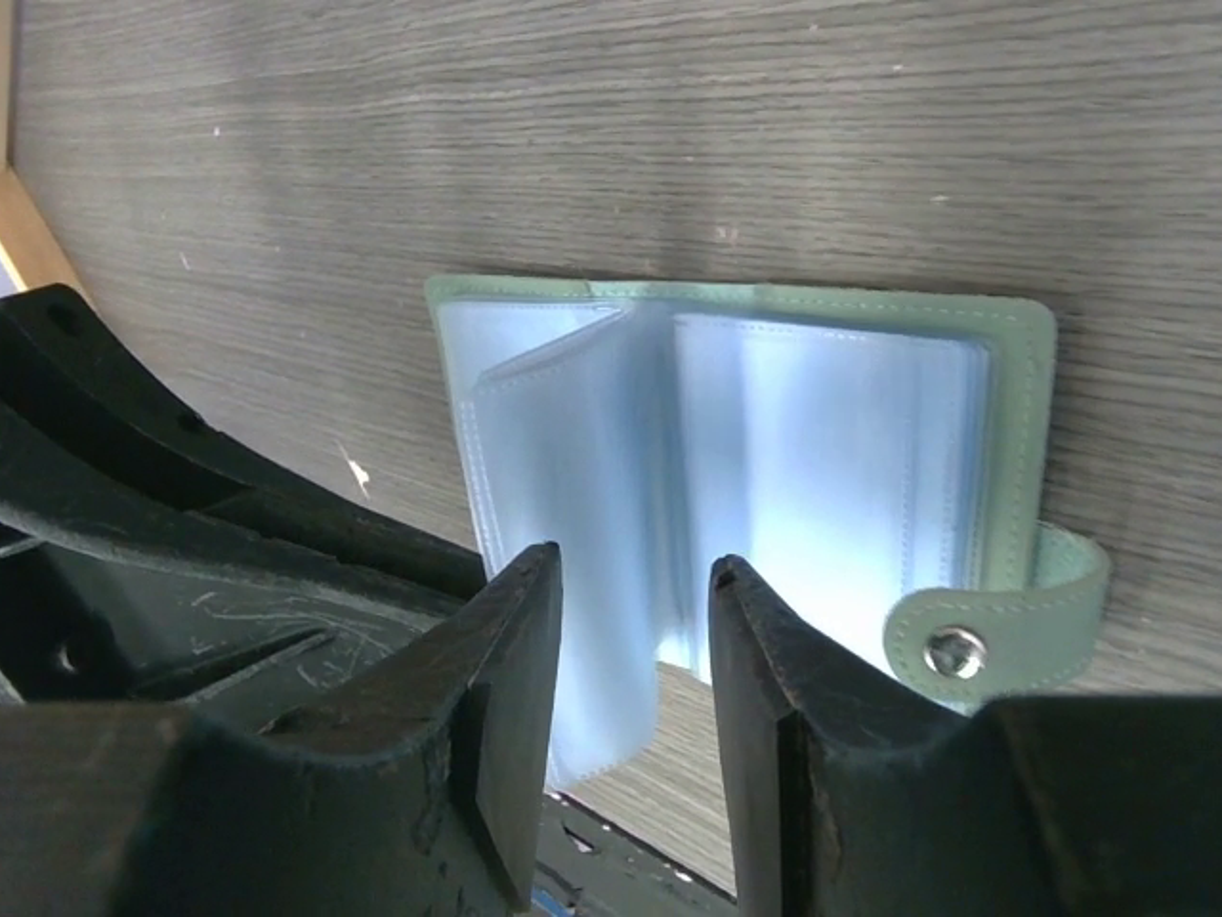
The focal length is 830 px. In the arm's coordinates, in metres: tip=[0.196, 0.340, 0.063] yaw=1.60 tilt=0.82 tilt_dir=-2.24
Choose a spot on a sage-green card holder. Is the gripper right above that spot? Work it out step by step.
Sage-green card holder: at (797, 428)
Going straight down, the gripper lands at: (761, 493)
Offset right in the image ≈ 0.007 m
Offset up in the image ≈ 0.017 m
Image right, in the arm's axes = (cos(yaw), sin(yaw)) = (cos(1.60), sin(1.60)) = (-0.029, 1.000)
Image up, in the arm's axes = (-sin(yaw), cos(yaw)) = (-1.000, -0.029)
Move = offset right × image right + offset up × image up = 0.007 × (-0.029, 1.000) + 0.017 × (-1.000, -0.029) = (-0.017, 0.007) m
New position = tip + move = (0.196, 0.340) + (-0.017, 0.007) = (0.179, 0.347) m
Distance to move = √((-0.017)² + 0.007²) = 0.018 m
Lined up (within 0.02 m)? 0.018 < 0.02, so yes
